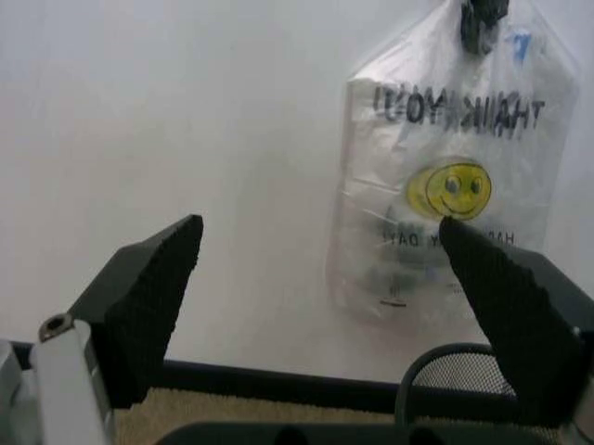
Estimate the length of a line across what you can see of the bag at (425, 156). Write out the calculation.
Physical span ≈ 33.3 cm
Endpoints: (344, 147), (557, 171)
Span in pixels = sqrt((557 - 344)^2 + (171 - 147)^2) = 214 px
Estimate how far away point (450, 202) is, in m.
0.437
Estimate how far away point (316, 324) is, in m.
0.549
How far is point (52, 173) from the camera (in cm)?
49.0
